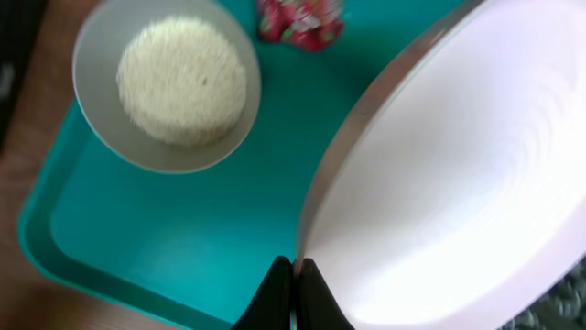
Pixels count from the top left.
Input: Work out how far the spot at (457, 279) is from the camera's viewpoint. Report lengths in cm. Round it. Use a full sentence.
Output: The z-distance from the camera to the spot at (457, 279) is 15 centimeters.
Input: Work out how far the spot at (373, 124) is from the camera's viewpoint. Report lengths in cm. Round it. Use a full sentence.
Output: The z-distance from the camera to the spot at (373, 124) is 8 centimeters.
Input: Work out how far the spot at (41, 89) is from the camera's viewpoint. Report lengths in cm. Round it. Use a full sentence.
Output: The z-distance from the camera to the spot at (41, 89) is 23 centimeters.
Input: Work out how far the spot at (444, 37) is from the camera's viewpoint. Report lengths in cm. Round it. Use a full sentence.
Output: The z-distance from the camera to the spot at (444, 37) is 7 centimeters.
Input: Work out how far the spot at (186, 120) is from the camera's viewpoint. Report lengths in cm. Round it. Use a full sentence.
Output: The z-distance from the camera to the spot at (186, 120) is 24 centimeters.
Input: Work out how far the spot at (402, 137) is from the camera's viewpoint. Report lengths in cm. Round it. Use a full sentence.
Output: The z-distance from the camera to the spot at (402, 137) is 10 centimeters.
